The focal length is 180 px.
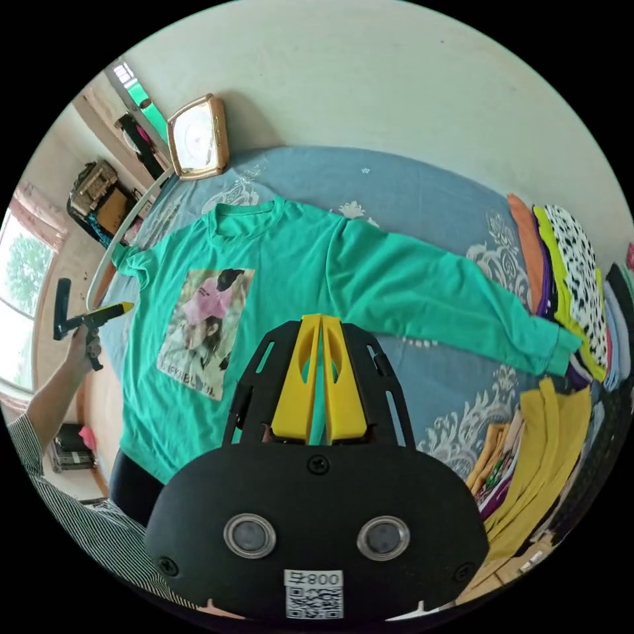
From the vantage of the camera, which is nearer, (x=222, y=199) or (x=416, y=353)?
(x=416, y=353)

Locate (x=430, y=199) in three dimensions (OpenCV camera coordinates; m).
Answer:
(0.310, -0.339, 0.394)

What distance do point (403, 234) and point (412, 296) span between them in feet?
0.54

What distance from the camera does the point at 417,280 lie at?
1.143 ft

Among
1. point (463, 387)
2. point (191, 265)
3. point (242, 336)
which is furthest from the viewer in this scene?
point (191, 265)

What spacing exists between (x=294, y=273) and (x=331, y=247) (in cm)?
9.7

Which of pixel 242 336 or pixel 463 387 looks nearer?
pixel 463 387

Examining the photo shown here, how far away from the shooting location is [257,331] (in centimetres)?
37.4

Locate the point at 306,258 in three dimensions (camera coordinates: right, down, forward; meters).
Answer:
(-0.030, -0.141, 0.400)

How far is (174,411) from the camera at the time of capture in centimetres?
35.2

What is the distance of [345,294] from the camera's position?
1.196 ft

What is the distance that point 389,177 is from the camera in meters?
0.43

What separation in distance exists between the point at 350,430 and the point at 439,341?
1.092 ft

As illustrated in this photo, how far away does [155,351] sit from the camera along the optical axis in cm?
41.9

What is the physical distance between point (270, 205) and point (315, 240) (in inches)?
8.48

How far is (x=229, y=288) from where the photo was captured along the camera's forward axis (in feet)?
1.38

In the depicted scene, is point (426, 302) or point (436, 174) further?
point (436, 174)

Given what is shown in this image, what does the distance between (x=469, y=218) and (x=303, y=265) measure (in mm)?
480

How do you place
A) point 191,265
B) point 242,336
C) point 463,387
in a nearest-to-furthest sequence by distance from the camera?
point 463,387
point 242,336
point 191,265

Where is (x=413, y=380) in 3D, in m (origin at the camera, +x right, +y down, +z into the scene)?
(0.173, 0.110, 0.304)

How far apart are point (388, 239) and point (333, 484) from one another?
439mm

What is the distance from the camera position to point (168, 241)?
528 millimetres

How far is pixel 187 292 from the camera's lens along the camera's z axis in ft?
1.48
